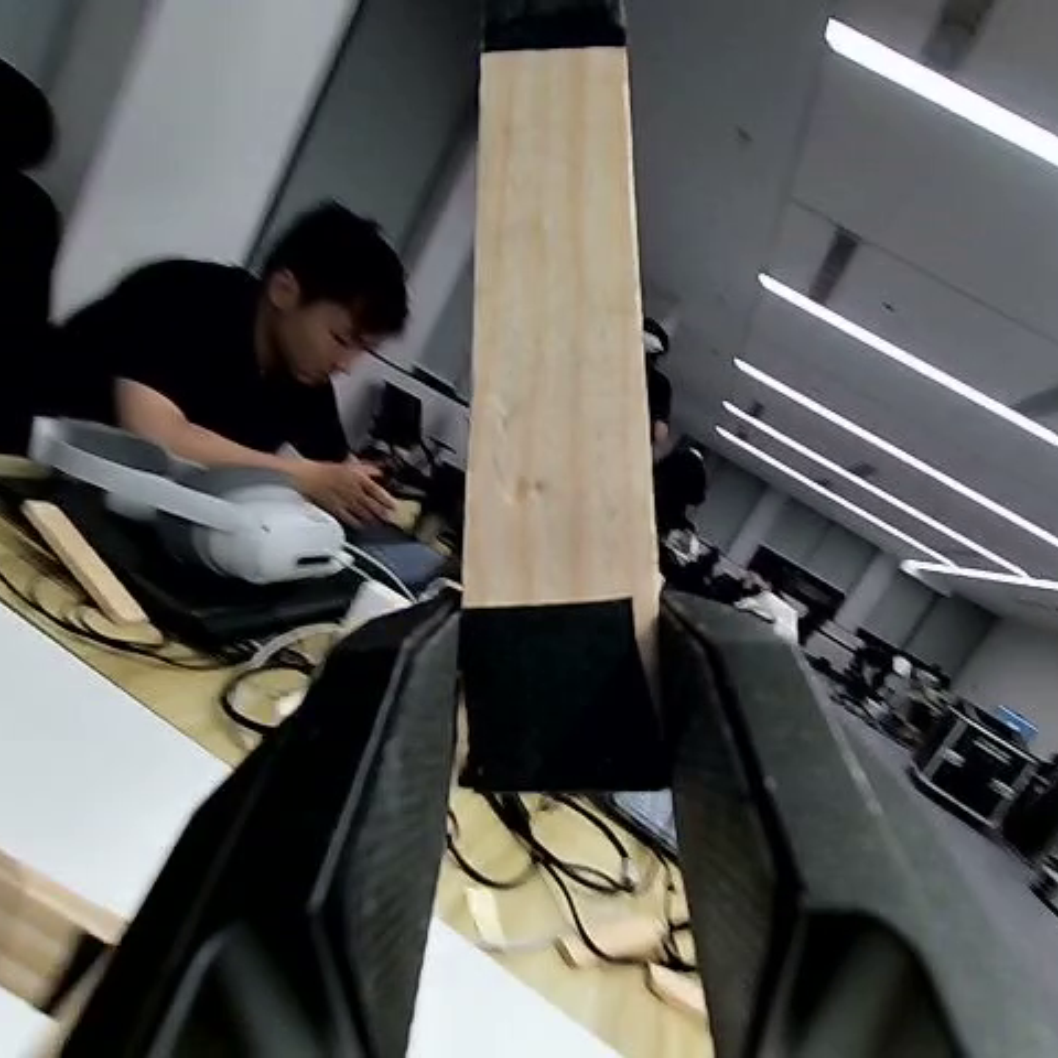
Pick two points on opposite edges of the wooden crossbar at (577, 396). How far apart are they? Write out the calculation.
Actual size ≈ 2.8 cm
Opposite edges: (472, 400), (643, 395)
Apparent size = √((643 − 472)² + (400 − 395)²) = 171 px
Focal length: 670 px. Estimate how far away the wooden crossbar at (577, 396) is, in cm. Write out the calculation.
Distance = focal length × actual size / apparent size = 670 × 2.8 / 171 = 11.0 cm
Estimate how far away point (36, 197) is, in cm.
116.5
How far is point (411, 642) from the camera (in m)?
0.077
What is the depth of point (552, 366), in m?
0.111
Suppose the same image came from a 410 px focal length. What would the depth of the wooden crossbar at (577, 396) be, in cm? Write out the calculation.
Distance = focal length × actual size / apparent size = 410 × 2.8 / 171 = 6.7 cm
